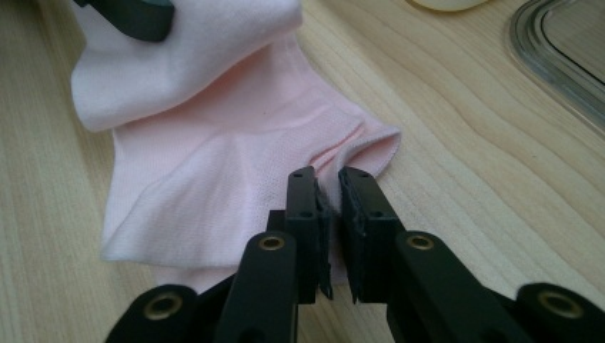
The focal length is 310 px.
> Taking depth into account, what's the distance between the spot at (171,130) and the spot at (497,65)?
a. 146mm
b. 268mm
a.
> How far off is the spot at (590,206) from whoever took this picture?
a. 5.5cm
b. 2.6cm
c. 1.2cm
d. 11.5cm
d.
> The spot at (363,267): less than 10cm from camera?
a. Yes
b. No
a.
